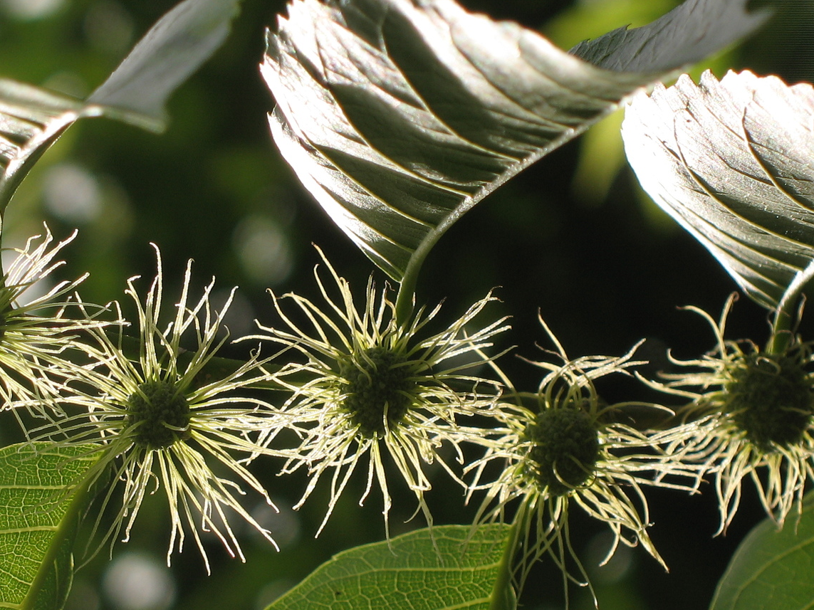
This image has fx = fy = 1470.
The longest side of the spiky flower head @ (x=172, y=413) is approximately 19 millimetres.
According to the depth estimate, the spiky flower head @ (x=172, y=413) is 85 millimetres from the camera.
